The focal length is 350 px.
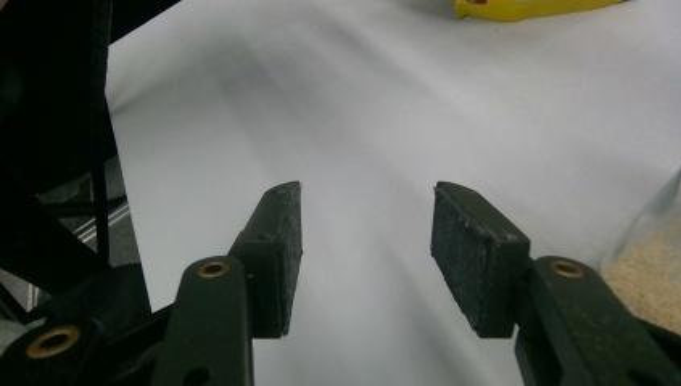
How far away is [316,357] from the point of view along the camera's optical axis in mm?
149

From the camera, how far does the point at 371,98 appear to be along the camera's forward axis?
219 mm

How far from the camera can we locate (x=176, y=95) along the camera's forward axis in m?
0.29

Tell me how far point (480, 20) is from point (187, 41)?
0.848 ft

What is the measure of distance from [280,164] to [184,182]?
0.07 meters

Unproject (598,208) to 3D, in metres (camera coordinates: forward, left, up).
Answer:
(0.145, -0.107, -0.006)

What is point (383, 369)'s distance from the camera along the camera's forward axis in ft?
0.46

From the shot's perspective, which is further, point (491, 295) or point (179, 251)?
point (179, 251)

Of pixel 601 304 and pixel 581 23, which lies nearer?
pixel 601 304

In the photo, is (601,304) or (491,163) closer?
(601,304)

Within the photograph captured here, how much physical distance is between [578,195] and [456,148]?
5.8 cm

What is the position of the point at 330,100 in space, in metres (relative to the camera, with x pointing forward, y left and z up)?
(0.229, 0.006, 0.061)

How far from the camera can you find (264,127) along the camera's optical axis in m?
0.23

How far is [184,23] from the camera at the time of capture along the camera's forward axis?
13.70 inches

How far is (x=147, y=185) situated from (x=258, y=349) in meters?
0.15

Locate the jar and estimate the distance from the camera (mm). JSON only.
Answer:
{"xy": [652, 274], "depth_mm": 125}

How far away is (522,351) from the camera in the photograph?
67mm

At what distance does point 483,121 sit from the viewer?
18.4 centimetres
